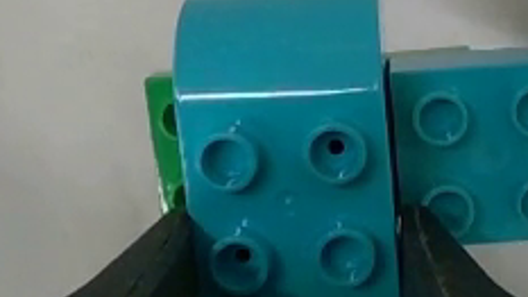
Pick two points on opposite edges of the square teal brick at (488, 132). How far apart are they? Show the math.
Real size ≈ 3.2 cm
Opposite edges: (483, 51), (495, 241)
Apparent size = √((495 − 483)² + (241 − 51)²) = 190 px
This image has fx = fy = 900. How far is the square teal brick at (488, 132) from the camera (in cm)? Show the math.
Distance = focal length × real size / apparent size = 900 × 3.2 / 190 = 15.2 cm
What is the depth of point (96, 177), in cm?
41.6
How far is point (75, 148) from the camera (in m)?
0.432
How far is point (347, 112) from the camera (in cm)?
13.2
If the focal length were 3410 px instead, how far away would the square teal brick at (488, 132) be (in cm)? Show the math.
Distance = focal length × real size / apparent size = 3410 × 3.2 / 190 = 57.4 cm
